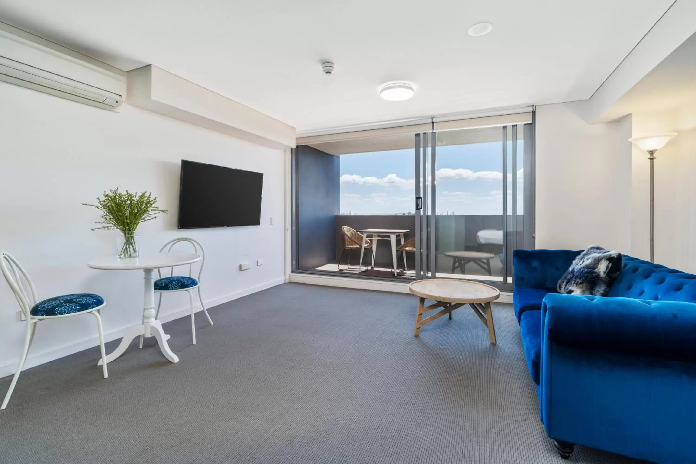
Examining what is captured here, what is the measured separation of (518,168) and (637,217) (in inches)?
52.1

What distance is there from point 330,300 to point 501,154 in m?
3.01

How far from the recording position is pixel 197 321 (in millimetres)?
3408

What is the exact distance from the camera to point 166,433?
5.40 ft

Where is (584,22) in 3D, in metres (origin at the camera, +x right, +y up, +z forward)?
(1.65, 1.46, 2.19)

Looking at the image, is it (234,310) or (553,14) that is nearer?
(553,14)

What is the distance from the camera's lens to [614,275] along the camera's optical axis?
220 centimetres

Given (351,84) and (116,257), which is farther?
(351,84)

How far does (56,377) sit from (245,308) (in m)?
1.85

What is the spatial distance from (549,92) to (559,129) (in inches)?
21.2

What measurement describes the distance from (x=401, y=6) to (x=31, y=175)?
2975mm

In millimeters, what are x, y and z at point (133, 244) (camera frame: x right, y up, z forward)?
(-1757, -106, 2570)

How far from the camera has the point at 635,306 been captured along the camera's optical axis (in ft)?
4.38

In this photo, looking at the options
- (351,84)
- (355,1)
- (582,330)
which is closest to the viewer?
(582,330)

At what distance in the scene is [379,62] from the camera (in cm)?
280

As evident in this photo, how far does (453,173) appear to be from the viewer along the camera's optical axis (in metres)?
4.41

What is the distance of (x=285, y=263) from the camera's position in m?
5.39

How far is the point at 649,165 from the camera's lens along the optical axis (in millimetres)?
3414

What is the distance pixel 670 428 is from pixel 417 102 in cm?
348

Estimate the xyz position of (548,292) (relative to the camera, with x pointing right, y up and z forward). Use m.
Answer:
(1.81, -0.55, 2.83)

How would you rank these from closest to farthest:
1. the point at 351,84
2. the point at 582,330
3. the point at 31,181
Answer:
the point at 582,330 < the point at 31,181 < the point at 351,84

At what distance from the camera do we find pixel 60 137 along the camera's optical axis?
101 inches

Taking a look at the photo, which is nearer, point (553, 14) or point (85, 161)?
point (553, 14)
